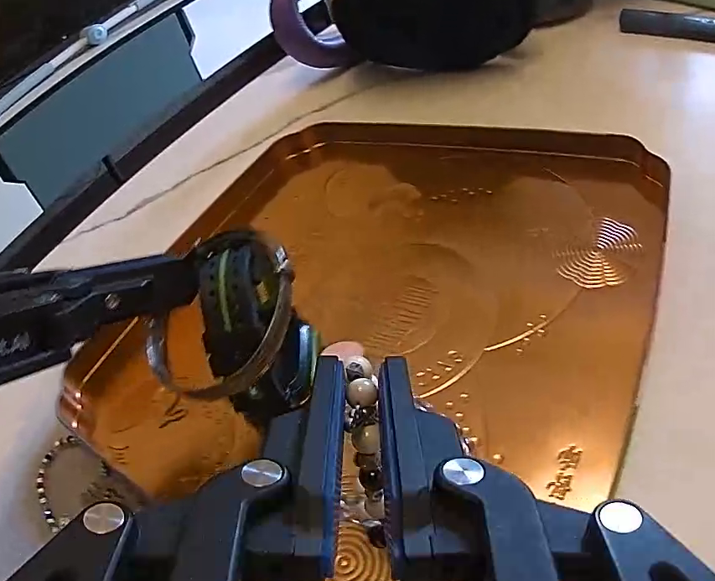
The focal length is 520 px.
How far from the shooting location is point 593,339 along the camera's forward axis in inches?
7.53

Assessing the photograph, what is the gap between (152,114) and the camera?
121.1 centimetres

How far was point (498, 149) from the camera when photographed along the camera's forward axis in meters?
0.282

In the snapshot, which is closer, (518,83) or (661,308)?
(661,308)

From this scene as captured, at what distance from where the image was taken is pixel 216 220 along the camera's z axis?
31.1cm

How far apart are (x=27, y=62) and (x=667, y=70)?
4.384ft

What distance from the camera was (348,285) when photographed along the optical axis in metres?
0.253

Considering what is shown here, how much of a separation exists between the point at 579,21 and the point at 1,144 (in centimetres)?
112.5

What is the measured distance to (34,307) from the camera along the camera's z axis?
11.7 cm

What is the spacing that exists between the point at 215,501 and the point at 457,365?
0.148 meters

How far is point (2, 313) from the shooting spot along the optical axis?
10.7 centimetres

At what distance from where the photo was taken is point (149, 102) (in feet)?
3.898

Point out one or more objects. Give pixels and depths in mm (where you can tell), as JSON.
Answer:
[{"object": "beaded bracelet", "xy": [364, 422]}, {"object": "remote", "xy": [699, 28], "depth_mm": 318}, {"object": "crystal bracelet", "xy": [62, 481]}, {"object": "purple handle", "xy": [305, 20]}, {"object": "gold embossed tray", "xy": [632, 272], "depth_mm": 205}]

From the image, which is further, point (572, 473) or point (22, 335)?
point (572, 473)

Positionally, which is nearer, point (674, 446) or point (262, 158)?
point (674, 446)

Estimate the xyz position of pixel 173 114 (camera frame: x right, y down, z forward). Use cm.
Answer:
(-49.5, -46.1, 125.8)

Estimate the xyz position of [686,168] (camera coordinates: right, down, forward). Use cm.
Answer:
(18.2, -6.3, 23.7)

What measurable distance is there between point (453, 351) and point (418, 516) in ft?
0.465
